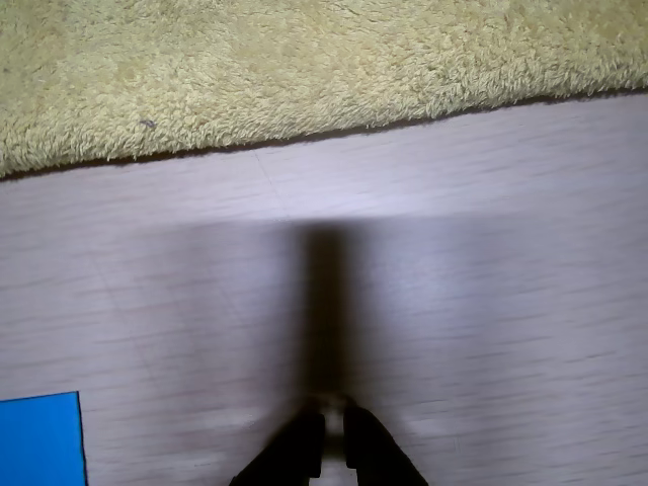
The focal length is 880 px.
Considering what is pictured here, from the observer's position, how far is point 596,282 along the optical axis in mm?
197

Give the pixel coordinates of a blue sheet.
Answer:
(41, 440)
